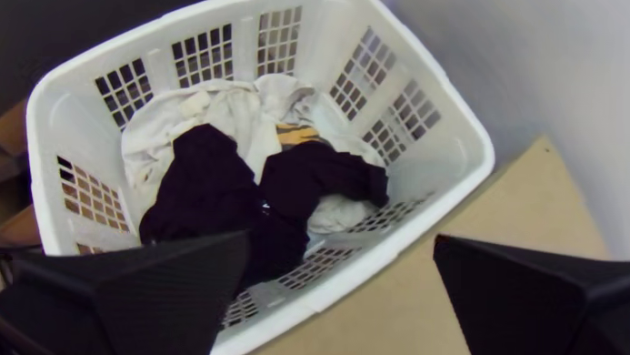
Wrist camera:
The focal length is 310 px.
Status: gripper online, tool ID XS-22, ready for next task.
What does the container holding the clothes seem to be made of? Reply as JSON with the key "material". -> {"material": "plastic"}
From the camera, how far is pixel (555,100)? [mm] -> about 416 millimetres
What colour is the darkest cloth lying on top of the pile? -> Very dark navy or black
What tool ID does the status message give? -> The tool ID given is XS-22.
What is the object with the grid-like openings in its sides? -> A laundry basket
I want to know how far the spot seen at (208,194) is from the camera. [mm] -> about 444 millimetres
